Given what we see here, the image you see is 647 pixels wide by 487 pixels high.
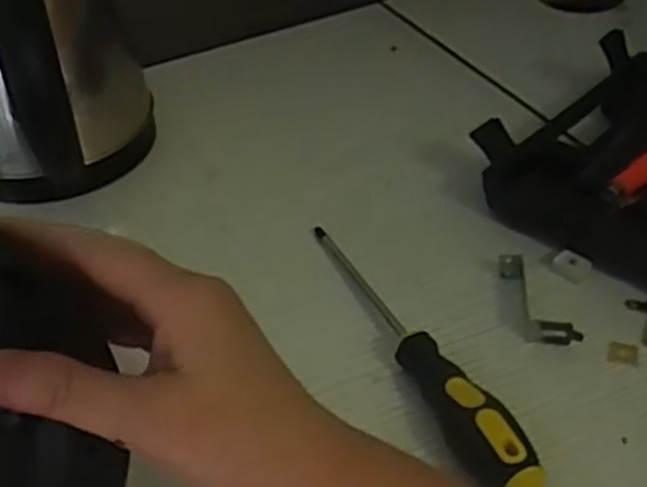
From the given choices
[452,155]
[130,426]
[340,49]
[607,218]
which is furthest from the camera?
[340,49]

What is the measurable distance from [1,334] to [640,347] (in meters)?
0.318

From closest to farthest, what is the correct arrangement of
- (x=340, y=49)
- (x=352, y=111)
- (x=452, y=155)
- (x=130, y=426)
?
1. (x=130, y=426)
2. (x=452, y=155)
3. (x=352, y=111)
4. (x=340, y=49)

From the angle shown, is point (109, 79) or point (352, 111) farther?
point (352, 111)

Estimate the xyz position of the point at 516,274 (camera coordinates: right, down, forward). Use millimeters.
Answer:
(111, 18, 468)

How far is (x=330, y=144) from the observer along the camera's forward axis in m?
0.598

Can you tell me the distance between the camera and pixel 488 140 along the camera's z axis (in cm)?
52.0

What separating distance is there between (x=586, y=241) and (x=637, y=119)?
132 mm

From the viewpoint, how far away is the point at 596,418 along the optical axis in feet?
1.292

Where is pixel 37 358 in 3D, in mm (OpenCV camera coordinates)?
(-86, 35, 249)

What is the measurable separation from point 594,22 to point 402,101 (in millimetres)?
226

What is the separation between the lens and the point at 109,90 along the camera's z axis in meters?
0.574

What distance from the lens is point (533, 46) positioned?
72.8 centimetres

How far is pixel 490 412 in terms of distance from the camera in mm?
362

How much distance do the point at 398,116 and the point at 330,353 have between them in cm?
24.3

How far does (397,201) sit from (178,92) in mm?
232

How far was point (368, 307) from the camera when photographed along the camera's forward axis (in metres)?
0.460

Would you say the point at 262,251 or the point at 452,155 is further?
the point at 452,155

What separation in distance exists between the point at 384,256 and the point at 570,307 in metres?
0.112

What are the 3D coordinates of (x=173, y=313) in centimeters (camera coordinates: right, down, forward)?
(-4.8, 2.3, 26.5)

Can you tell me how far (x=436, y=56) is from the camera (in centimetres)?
69.0

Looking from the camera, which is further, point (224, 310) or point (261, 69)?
point (261, 69)

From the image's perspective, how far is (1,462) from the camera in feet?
0.867
